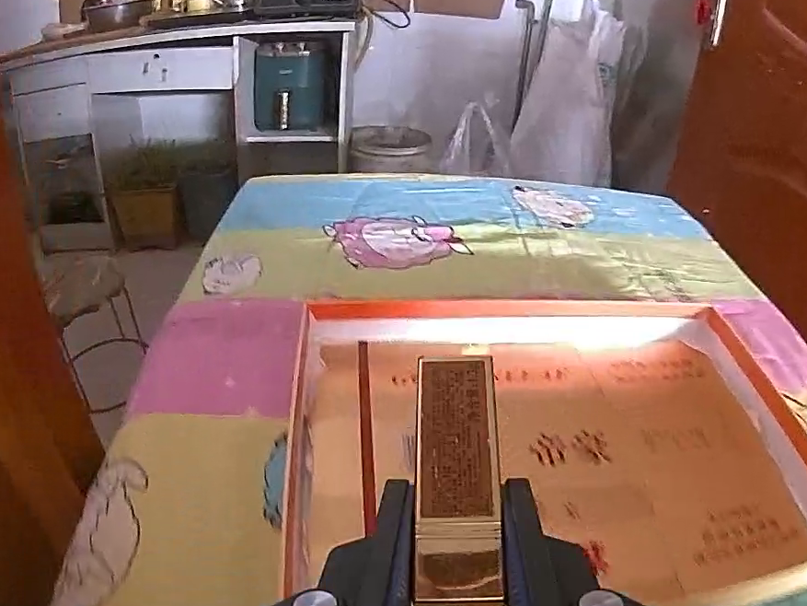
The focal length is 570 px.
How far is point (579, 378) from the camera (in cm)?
36.8
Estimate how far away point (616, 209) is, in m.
0.635
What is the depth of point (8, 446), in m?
0.191
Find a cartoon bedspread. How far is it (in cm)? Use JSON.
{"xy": [177, 540], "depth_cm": 24.1}
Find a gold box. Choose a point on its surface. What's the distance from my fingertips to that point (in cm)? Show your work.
Where the fingertips would meet: at (459, 497), depth ≈ 13.1 cm
Gold box: at (457, 469), depth ≈ 11.5 cm
Forward = object depth − fingertip depth = 11.5 − 13.1 = -1.6 cm
Right of the fingertips ≈ 0.0 cm
Down from the fingertips ≈ -1.0 cm
Total distance = √(forward² + right² + down²) = √((-1.6)² + 0.0² + (-1.0)²) = 1.9 cm
